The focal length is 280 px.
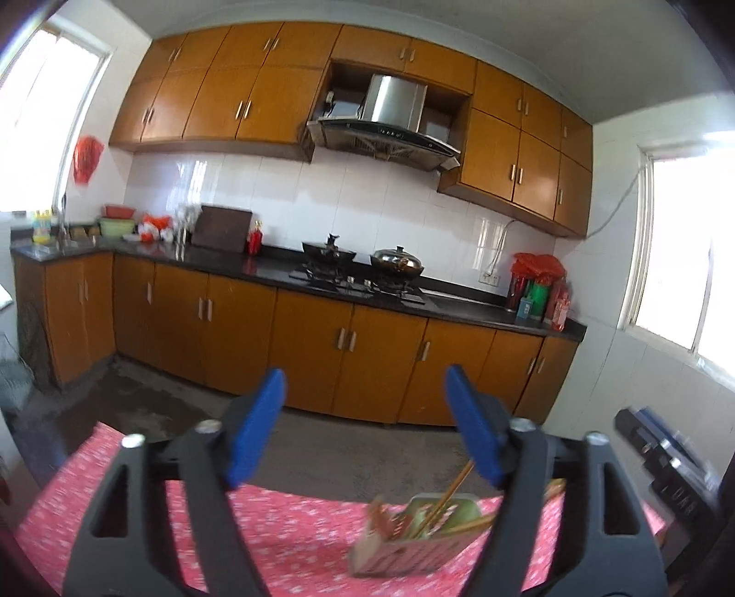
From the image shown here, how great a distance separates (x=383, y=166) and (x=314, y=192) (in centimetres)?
49.5

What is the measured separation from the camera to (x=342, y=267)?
1566 mm

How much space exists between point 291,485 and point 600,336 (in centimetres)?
193.0

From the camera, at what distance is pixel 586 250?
1.560m

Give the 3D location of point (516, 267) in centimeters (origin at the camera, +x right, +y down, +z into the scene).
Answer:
(109.9, -23.7, 184.9)

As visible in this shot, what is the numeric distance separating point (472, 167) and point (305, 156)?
102.5 centimetres

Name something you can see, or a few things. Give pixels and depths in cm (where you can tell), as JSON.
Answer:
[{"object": "holder", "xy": [404, 537]}, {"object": "grey floor", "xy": [331, 441], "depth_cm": 135.5}]

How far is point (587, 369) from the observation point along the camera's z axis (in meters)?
1.383

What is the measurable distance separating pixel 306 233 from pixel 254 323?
29.44 inches

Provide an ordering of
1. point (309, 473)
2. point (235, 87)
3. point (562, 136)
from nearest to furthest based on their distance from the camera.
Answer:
1. point (309, 473)
2. point (235, 87)
3. point (562, 136)

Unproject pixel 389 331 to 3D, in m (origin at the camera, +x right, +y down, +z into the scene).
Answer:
(0.117, 0.156, 1.394)

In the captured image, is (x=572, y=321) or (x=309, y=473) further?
(x=572, y=321)

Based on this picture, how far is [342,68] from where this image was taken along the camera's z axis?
4.302 ft

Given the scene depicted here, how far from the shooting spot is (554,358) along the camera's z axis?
1.506 metres

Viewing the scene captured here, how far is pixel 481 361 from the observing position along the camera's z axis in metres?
1.468

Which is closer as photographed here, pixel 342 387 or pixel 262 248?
pixel 342 387

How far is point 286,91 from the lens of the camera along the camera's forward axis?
4.123 feet

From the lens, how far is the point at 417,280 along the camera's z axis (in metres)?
1.925
